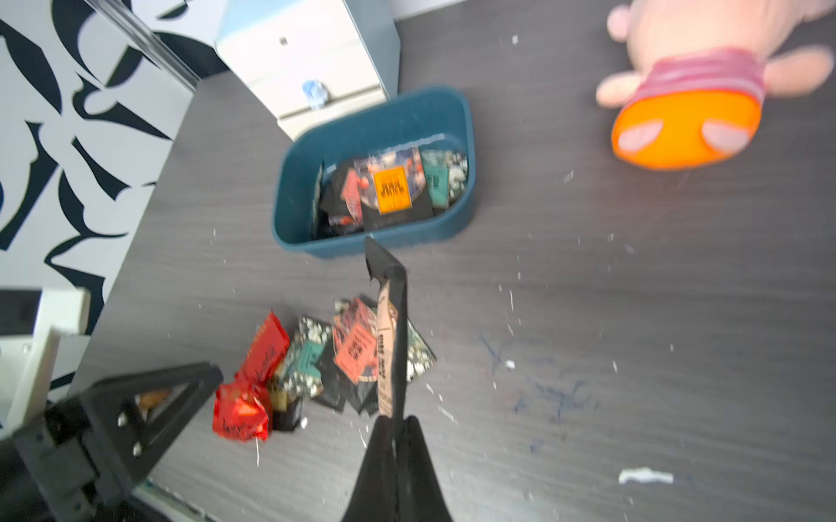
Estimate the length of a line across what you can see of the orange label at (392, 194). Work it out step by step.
True size: about 4.2 cm
Endpoints: (387, 170), (396, 211)
Size in pixels = sqrt((396 - 387)^2 + (211 - 170)^2) = 42 px
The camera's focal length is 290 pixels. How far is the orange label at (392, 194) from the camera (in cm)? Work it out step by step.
Depth = focal length * true size / size in pixels = 290 * 4.2 / 42 = 29.0 cm
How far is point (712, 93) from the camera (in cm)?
21.1
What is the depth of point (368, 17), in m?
0.345
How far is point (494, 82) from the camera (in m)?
0.362
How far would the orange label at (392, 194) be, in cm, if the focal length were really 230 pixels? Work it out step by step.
Depth = focal length * true size / size in pixels = 230 * 4.2 / 42 = 23.0 cm
